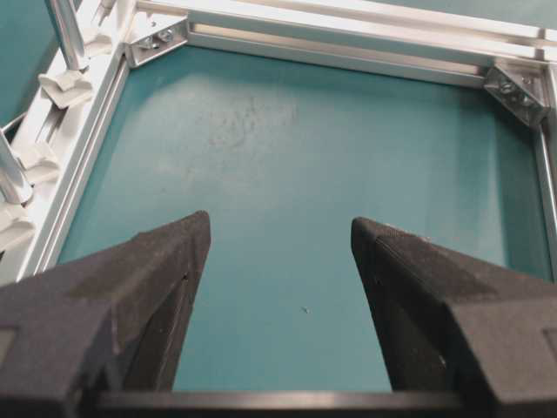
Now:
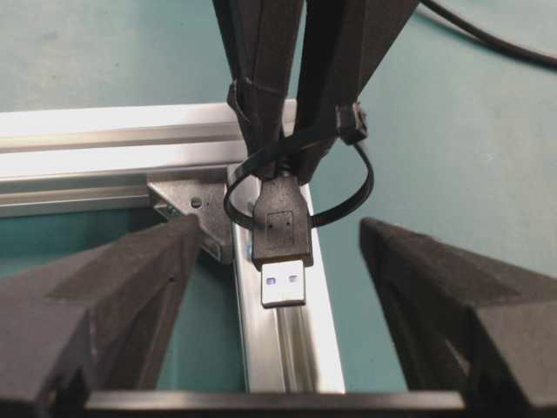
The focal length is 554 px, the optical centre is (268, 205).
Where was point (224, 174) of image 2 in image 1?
[542, 71]
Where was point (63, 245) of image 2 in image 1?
[420, 98]
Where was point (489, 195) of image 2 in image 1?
out of view
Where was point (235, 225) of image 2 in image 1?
[553, 96]
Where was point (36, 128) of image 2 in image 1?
[431, 18]
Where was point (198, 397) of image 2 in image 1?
on the gripper
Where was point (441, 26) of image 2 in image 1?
out of view
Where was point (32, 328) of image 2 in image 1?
on the gripper
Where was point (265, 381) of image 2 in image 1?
out of view
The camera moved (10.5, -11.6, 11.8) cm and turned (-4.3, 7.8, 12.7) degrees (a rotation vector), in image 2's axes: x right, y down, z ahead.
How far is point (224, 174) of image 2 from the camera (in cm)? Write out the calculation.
Same point in image 1: (542, 71)
Lens distortion: small
With the camera's turn undone = (542, 71) rotated by (4.3, -7.8, -12.7) degrees = (421, -13)
Disparity in x = 421 - 224 = 197 px
Pixels from centre = 421 - 268 = 153 px
Depth = (focal length × move right - pixels from centre × move ahead) / disparity = (554 × 10.5 - 153 × 11.8) / 197 = (5817 - 1805.4) / 197 = 4011.6 / 197 = 20.4 cm
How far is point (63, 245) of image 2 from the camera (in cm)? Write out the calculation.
Same point in image 1: (420, 98)
Lens distortion: small
With the camera's turn undone = (420, 98) rotated by (4.3, -7.8, -12.7) degrees = (313, 35)
Disparity in x = 313 - 63 = 250 px
Pixels from centre = 313 - 268 = 45 px
Depth = (focal length × move right - pixels from centre × move ahead) / disparity = (554 × 10.5 - 45 × 11.8) / 250 = (5817 - 531) / 250 = 5286 / 250 = 21.1 cm
